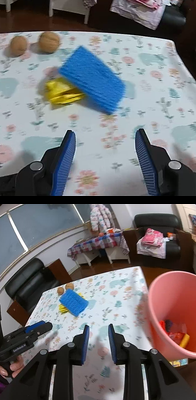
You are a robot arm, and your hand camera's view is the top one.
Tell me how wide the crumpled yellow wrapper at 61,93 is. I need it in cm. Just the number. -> 3.2
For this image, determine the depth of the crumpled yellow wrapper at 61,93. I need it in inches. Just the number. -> 8.1
